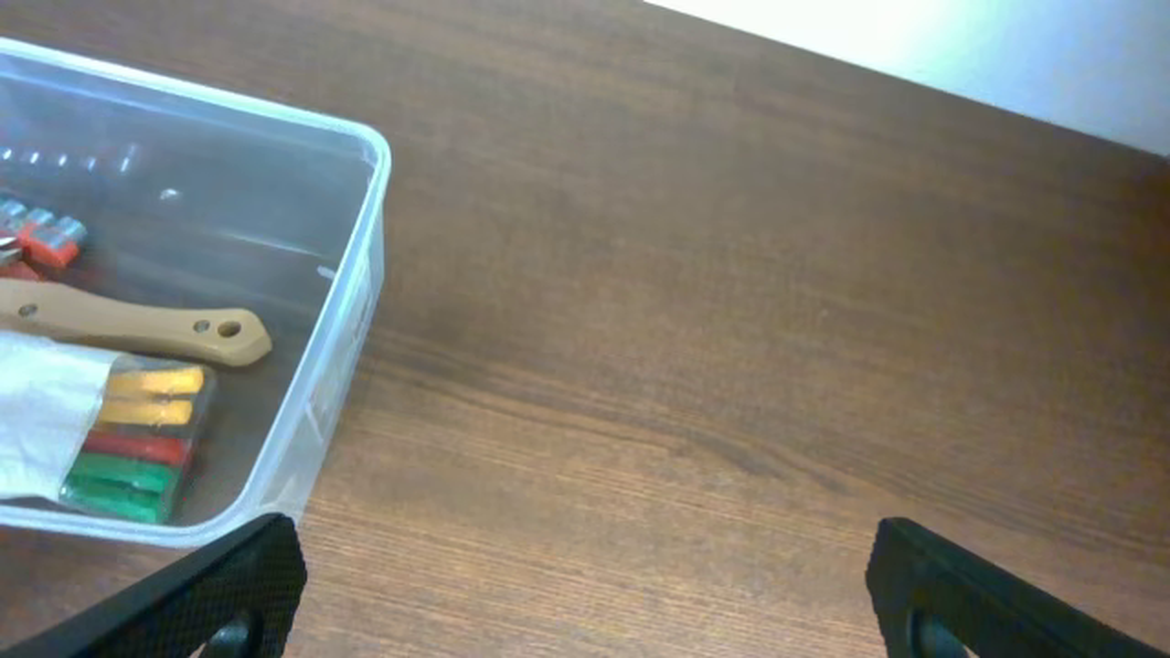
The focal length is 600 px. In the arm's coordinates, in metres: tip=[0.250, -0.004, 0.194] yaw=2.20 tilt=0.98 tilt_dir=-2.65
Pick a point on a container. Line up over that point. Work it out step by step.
Container: at (222, 185)
Where the gripper would land: (486, 629)
Gap right in the image ≈ -0.160 m
Gap up in the image ≈ 0.203 m
Image right, in the arm's axes = (cos(yaw), sin(yaw)) = (cos(2.20), sin(2.20)) = (-0.589, 0.808)
Image up, in the arm's axes = (-sin(yaw), cos(yaw)) = (-0.808, -0.589)
Move = gap right × image right + gap up × image up = -0.160 × (-0.589, 0.808) + 0.203 × (-0.808, -0.589) = (-0.070, -0.249) m
Target = tip + move = (0.250, -0.004) + (-0.070, -0.249) = (0.180, -0.253) m
Distance to move = √((-0.070)² + (-0.249)²) = 0.259 m
Lined up already (within 0.02 m)? 0.259 ≥ 0.02, so no
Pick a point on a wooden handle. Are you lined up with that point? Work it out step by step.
Wooden handle: at (46, 309)
Where the gripper would land: (486, 629)
Gap right in the image ≈ -0.220 m
Gap up in the image ≈ 0.128 m
Image right, in the arm's axes = (cos(yaw), sin(yaw)) = (cos(2.20), sin(2.20)) = (-0.589, 0.808)
Image up, in the arm's axes = (-sin(yaw), cos(yaw)) = (-0.808, -0.589)
Move = gap right × image right + gap up × image up = -0.220 × (-0.589, 0.808) + 0.128 × (-0.808, -0.589) = (0.026, -0.253) m
Target = tip + move = (0.250, -0.004) + (0.026, -0.253) = (0.276, -0.257) m
Distance to move = √(0.026² + (-0.253)²) = 0.254 m
Lined up (within 0.02 m)? 0.254 ≥ 0.02, so no
